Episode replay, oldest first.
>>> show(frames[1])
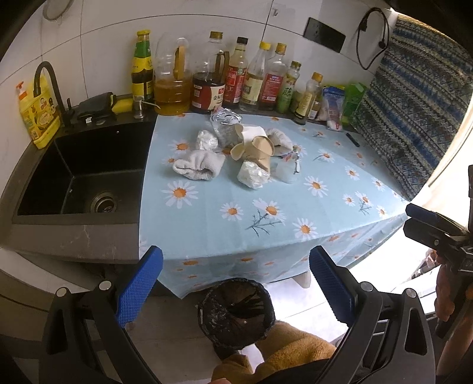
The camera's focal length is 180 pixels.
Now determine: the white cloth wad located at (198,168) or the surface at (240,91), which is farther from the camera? the surface at (240,91)
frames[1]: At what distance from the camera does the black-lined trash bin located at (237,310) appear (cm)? about 61.8 cm
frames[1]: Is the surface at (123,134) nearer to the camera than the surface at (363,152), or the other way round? the surface at (123,134)
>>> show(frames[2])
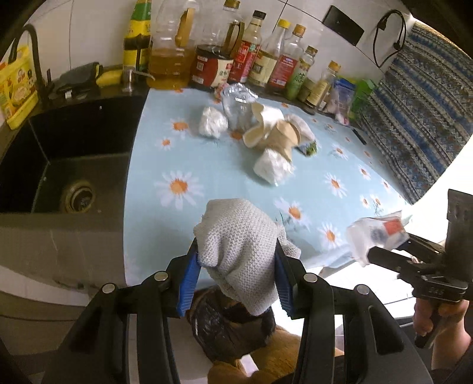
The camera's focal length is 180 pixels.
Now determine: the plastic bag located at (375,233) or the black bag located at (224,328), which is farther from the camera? the black bag
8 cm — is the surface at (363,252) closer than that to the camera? no
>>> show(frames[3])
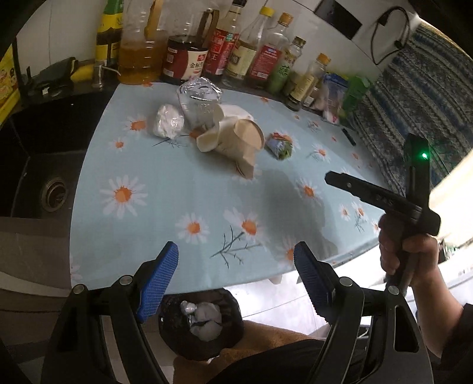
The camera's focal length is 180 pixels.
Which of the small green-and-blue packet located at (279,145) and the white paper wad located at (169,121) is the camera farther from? the small green-and-blue packet
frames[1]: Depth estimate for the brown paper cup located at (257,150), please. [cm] about 33.0 cm
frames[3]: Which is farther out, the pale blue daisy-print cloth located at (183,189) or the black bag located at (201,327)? the black bag
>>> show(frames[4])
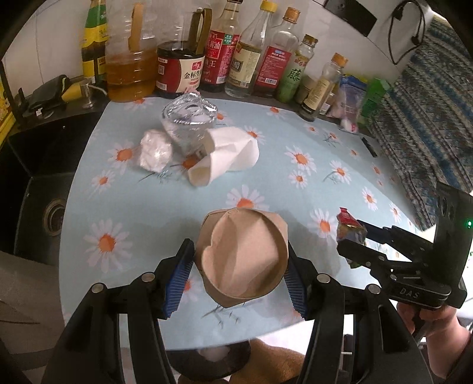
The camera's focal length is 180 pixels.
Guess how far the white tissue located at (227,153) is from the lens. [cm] about 20.4 cm
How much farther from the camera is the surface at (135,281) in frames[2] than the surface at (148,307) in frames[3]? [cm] 9.1 cm
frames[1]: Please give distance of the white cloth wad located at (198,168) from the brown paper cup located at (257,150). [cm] about 11.4 cm
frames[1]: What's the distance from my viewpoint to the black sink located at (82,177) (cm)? about 50.2 cm
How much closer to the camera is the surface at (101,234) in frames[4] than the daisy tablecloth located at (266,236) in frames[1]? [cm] 13.8 cm
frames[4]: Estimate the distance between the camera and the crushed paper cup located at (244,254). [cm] about 8.8 cm
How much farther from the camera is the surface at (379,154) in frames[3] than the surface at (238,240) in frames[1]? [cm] 26.3 cm
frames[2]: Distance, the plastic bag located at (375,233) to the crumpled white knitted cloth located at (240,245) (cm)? about 15.7 cm
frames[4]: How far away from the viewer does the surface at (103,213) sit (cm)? about 18.4 cm
